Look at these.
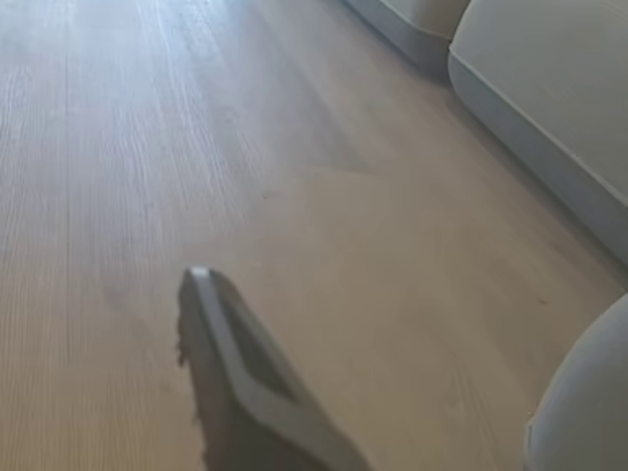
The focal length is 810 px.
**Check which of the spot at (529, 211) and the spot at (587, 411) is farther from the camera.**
The spot at (529, 211) is the more distant one.

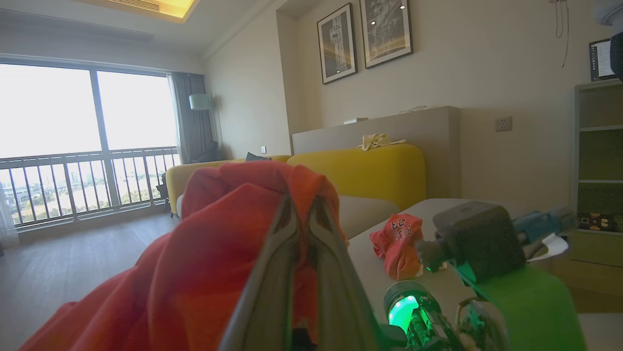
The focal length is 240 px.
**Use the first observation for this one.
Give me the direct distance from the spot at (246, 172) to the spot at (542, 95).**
roughly 0.53m

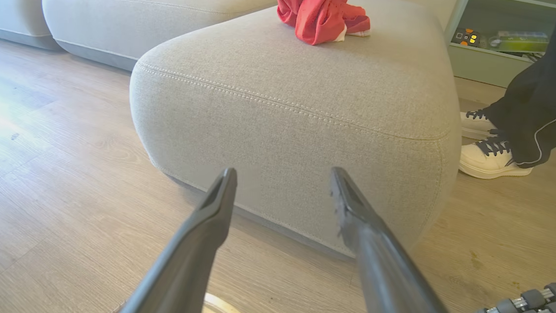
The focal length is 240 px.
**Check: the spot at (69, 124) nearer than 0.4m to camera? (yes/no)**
no

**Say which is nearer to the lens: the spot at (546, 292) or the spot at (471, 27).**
It's the spot at (546, 292).

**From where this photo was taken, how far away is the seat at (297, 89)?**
0.31m, roughly.

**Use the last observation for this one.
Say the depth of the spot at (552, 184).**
Close to 0.66m.

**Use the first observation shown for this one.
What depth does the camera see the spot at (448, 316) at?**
1.14m.

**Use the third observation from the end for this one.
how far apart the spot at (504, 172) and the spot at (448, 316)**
Looks like 0.54m.

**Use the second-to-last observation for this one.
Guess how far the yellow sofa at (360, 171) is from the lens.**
1.49m from the camera.

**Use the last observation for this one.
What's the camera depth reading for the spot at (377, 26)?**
Maybe 0.49m.

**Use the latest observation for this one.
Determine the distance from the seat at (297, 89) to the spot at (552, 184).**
They're about 0.90m apart.

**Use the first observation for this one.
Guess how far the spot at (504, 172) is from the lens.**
Roughly 1.61m.

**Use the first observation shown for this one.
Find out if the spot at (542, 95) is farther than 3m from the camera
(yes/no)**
no

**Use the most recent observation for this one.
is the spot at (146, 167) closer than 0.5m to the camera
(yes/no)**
no

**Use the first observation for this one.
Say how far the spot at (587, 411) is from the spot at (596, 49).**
It comes to 0.87m.

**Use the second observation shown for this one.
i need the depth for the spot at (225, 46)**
About 2.93m from the camera.

